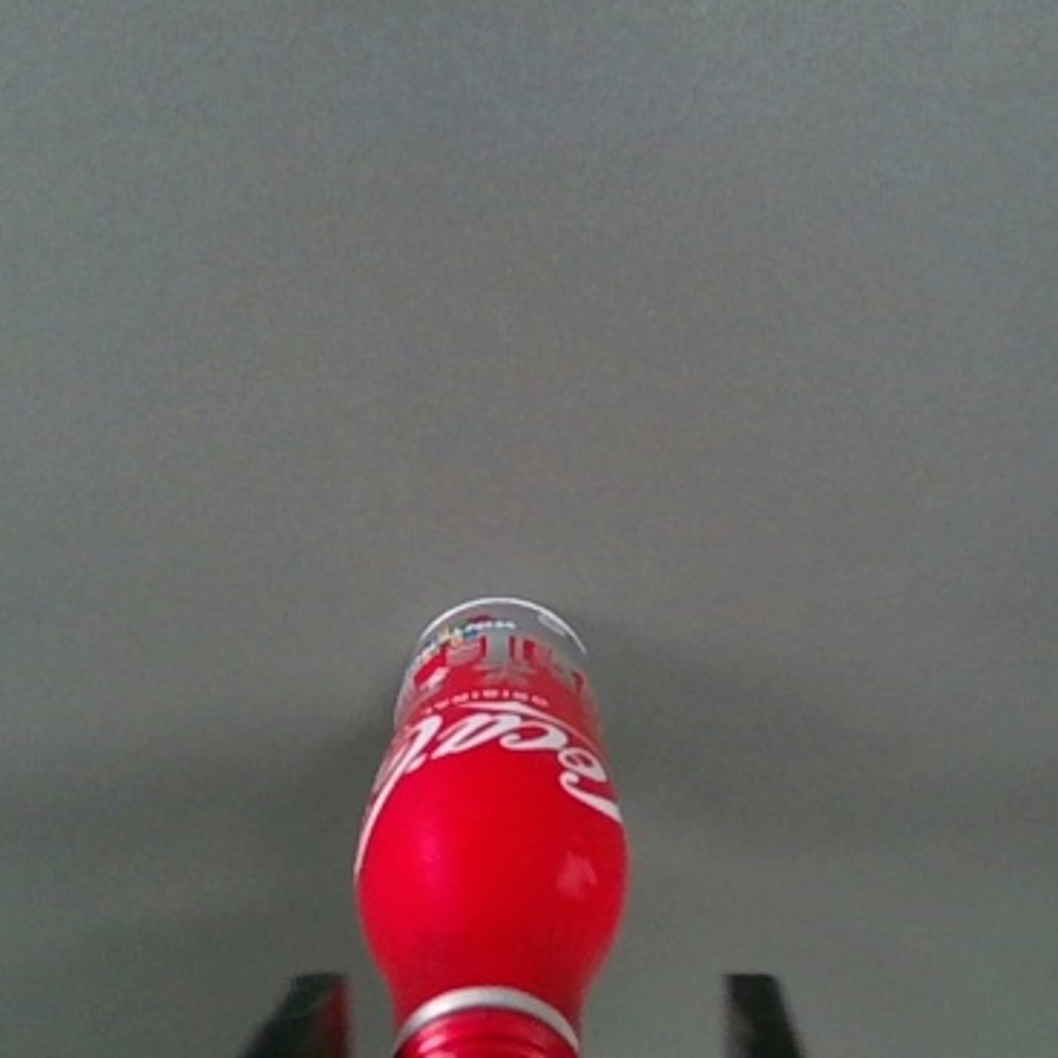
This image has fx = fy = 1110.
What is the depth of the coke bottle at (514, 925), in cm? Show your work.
Actual span ≈ 3.9 cm
Edge pixels: (363, 925), (613, 925)
Apparent span = 613 − 363 = 250 px
Depth = focal length × actual span ÷ apparent span = 1110 × 3.9 ÷ 250 = 17.3 cm
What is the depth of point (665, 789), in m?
0.32
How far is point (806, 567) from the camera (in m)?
0.30
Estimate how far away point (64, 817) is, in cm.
31.0
